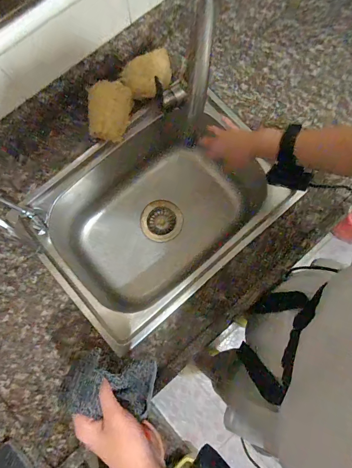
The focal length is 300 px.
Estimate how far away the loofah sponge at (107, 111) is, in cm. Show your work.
Edge pixels: (114, 80), (114, 143)
Actual size ≈ 12.2 cm
Size in pixels = 143 - 80 = 63 px
Distance from the camera = focal length × actual size / size in pixels = 300 × 12.2 / 63 = 58.1 cm
